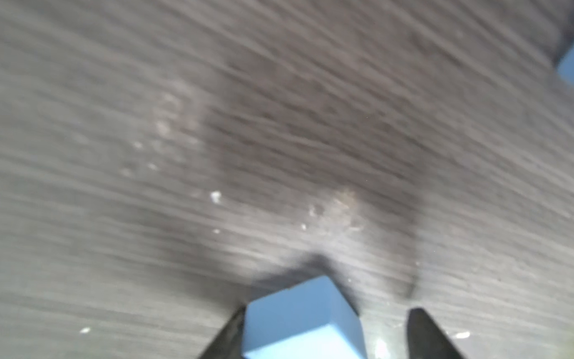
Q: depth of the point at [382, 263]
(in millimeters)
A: It's about 83 millimeters away.
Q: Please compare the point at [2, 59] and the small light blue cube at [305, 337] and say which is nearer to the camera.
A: Should be the point at [2, 59].
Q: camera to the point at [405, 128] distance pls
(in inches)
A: Estimated at 2.3 inches.
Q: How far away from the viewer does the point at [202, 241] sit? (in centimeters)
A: Maybe 7.8 centimeters.
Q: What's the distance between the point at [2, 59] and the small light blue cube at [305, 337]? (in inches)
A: Approximately 3.2 inches.
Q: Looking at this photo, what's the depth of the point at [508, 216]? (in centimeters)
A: Roughly 7.2 centimeters from the viewpoint.
